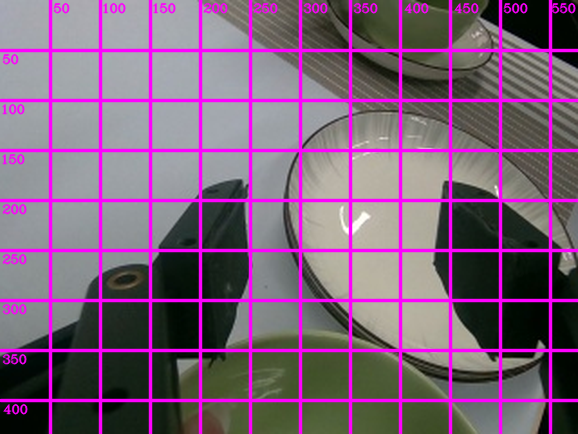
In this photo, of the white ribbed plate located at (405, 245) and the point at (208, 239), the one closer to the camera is the point at (208, 239).
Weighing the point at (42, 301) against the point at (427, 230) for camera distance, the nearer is the point at (42, 301).
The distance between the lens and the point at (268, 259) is 9.3 inches.
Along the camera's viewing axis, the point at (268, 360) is 5.1 inches out.
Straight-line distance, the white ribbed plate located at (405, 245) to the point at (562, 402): 7.3 inches.
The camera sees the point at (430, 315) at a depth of 8.5 inches.
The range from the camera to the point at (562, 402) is 2.5 inches.
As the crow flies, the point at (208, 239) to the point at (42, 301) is 6.5 inches.
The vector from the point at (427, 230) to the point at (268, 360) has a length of 6.5 inches.
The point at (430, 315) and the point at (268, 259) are 3.9 inches apart.
